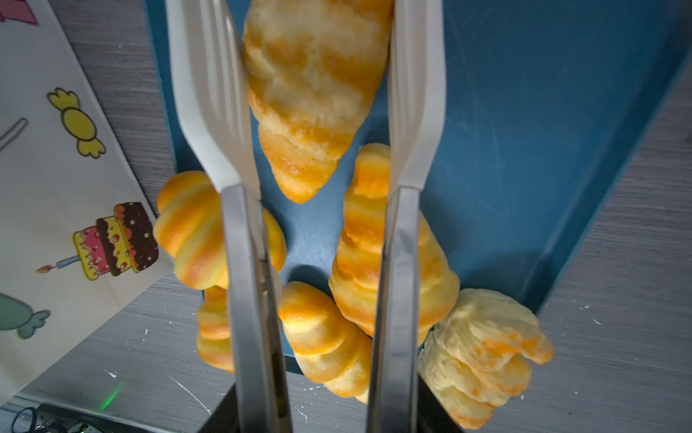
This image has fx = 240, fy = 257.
Based on this photo, what's the distance between the spot at column 544, row 413 and the spot at column 265, row 127, in cm? Number only.
34.8

Tell me the distance from the camera to the spot at column 265, row 127. Give it in cm. Number only.
11.3

distance the spot at column 502, row 159 and the spot at column 545, row 259
Give it in cm. Number only.
7.9

Between the spot at column 538, row 129 and the spot at column 595, row 304, how far is it, in cm? Number only.
14.2

